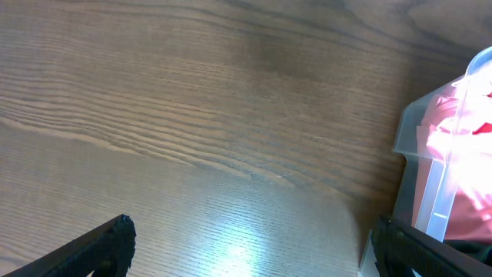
### Is the pink cloth at (x=470, y=161) positioned to the left or right of the gripper in this frame?
right

### If I wanted my jaws lined up with the container at (x=426, y=193), how far would I slide sideways (mm)? Number only. Count right as positive.
145

### Along the tool's pointing axis, how far past the tip is the container at (x=426, y=193) (mm)? Number only.
89

### would 300 millimetres of forward travel leave the gripper short of the pink cloth at (x=470, y=161)
no

